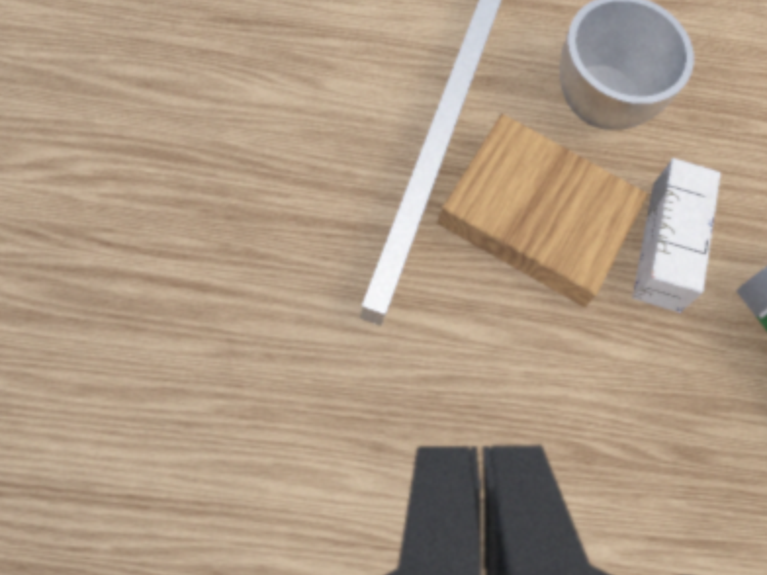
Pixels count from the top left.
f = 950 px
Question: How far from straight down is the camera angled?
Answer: 21 degrees

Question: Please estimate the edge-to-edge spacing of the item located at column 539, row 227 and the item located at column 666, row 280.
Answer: 0.6 centimetres

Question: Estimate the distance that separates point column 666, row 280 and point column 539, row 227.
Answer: 6.2 centimetres

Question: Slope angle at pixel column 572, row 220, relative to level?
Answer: 0 degrees

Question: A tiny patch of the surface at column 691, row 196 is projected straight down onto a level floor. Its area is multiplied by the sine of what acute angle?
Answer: 90 degrees

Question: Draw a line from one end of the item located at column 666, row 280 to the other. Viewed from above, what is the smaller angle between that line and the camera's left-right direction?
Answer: 74 degrees

